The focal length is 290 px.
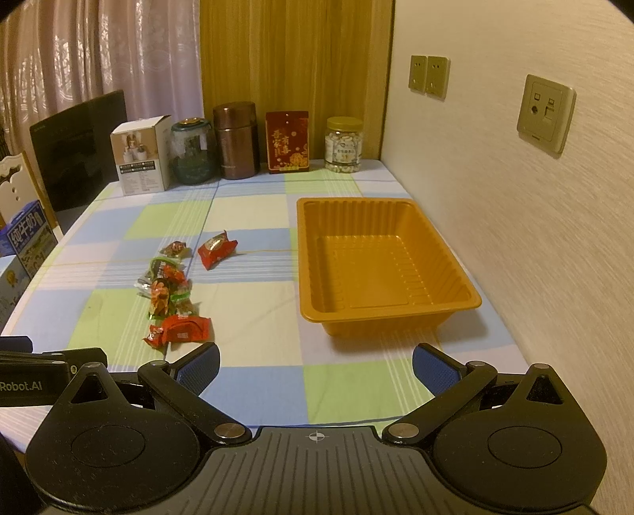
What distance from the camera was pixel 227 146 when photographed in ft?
2.204

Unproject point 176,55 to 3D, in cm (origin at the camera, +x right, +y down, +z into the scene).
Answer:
(-73.1, -116.1, 112.2)

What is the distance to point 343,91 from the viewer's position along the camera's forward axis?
0.696 meters

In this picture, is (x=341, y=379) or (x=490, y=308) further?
(x=490, y=308)

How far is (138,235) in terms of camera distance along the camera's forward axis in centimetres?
53.4

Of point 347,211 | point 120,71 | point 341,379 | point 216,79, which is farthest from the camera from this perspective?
point 120,71

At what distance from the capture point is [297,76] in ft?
2.151

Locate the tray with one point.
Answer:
[312, 277]

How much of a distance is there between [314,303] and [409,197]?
453mm

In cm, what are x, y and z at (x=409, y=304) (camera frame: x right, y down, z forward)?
(13.3, 4.1, 40.6)

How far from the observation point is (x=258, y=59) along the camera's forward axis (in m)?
0.608

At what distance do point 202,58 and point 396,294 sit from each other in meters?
0.739

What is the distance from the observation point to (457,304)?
12.36 inches

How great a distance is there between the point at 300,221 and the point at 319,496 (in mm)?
425

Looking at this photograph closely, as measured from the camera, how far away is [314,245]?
1.599 feet

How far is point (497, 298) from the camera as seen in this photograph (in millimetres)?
392

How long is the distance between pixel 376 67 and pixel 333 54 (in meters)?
0.125

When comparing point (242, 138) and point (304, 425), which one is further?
point (242, 138)
